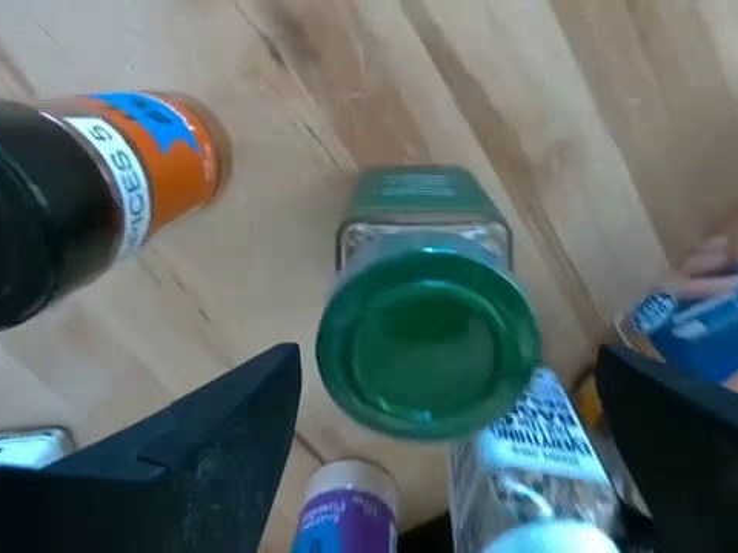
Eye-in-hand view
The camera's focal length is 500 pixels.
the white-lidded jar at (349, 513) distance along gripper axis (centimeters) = 7.0
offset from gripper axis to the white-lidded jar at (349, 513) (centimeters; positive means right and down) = -3.5, 11.3
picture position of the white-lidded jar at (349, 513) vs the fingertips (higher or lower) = lower
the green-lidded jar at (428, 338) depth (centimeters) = 10.0
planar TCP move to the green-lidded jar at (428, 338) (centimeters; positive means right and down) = -0.6, -1.0
